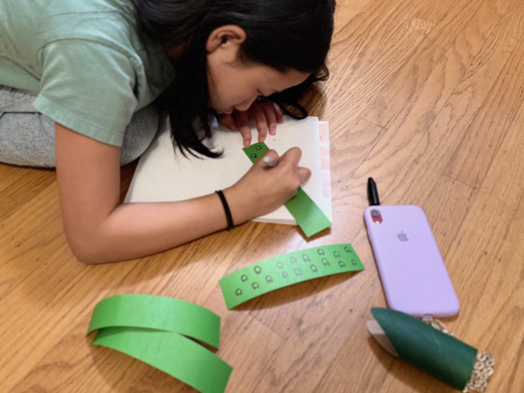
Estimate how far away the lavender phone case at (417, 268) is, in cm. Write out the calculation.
Endpoints: (397, 204), (427, 315)
True size ≈ 17.6 cm
Size in the image = √((427 - 397)² + (315 - 204)²) = 115 px
Focal length ≈ 440 px
Depth = focal length · true size / size in the image = 440 · 17.6 / 115 = 67.3 cm
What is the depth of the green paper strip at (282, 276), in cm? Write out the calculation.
Endpoints: (221, 291), (355, 251)
True size ≈ 21.3 cm
Size in the image = √((355 - 221)² + (291 - 251)²) = 140 px
Depth = focal length · true size / size in the image = 440 · 21.3 / 140 = 66.9 cm
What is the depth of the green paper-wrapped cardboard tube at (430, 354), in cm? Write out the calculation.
Endpoints: (370, 312), (474, 365)
True size ≈ 14.9 cm
Size in the image = √((474 - 370)² + (365 - 312)²) = 117 px
Depth = focal length · true size / size in the image = 440 · 14.9 / 117 = 56.0 cm
